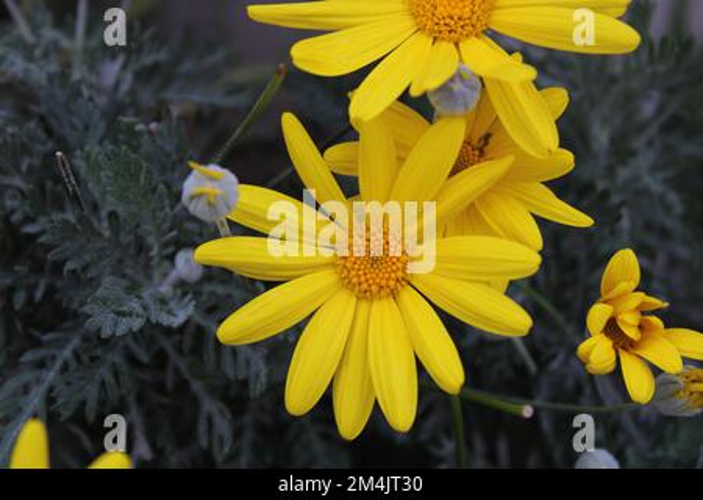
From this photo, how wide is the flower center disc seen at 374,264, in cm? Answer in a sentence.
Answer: The flower center disc seen at 374,264 is approximately 1.0 cm in width.
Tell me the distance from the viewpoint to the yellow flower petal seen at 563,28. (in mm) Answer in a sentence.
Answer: The depth of the yellow flower petal seen at 563,28 is 227 mm.
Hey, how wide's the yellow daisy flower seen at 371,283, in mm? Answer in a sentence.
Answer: For the yellow daisy flower seen at 371,283, the width is 48 mm.
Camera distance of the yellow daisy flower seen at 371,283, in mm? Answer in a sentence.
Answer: In this image, the depth of the yellow daisy flower seen at 371,283 is roughly 233 mm.
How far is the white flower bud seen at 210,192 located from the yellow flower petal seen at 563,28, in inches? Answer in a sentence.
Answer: Going straight from the white flower bud seen at 210,192 to the yellow flower petal seen at 563,28 covers 2.3 in.
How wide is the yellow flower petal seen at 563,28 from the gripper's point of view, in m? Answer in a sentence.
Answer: Measured across, the yellow flower petal seen at 563,28 comes to 0.006 m.
